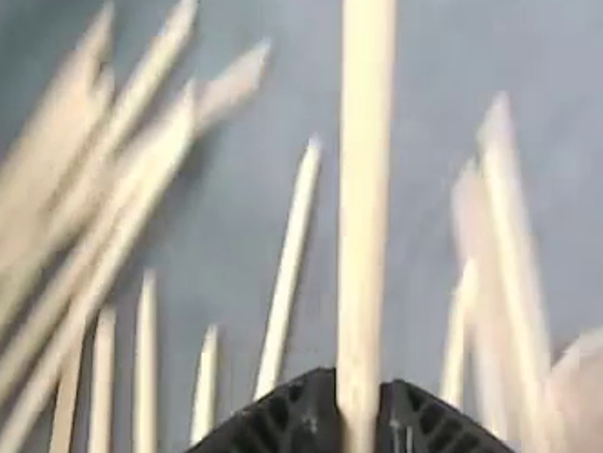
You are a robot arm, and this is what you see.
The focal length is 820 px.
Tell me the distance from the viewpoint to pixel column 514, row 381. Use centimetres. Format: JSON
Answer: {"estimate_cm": 28.5}
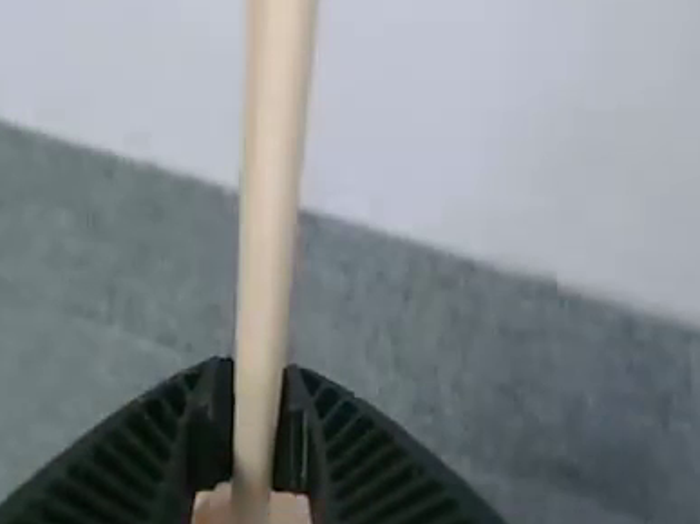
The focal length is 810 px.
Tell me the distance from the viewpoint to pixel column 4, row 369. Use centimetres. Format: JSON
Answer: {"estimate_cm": 35.7}
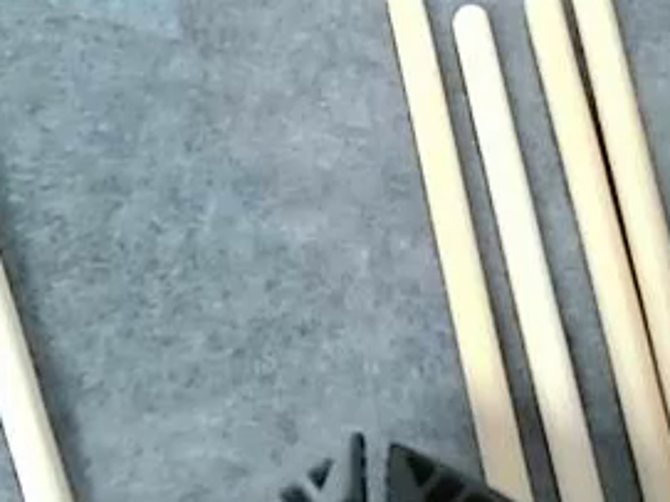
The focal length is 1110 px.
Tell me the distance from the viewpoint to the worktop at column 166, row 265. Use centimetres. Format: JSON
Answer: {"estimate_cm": 16.4}
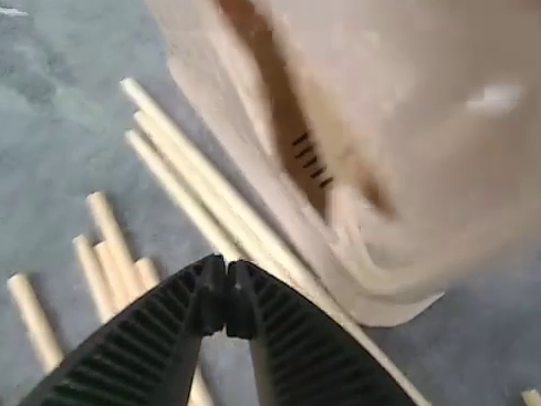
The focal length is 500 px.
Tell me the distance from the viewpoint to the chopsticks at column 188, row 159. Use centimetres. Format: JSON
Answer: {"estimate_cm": 19.7}
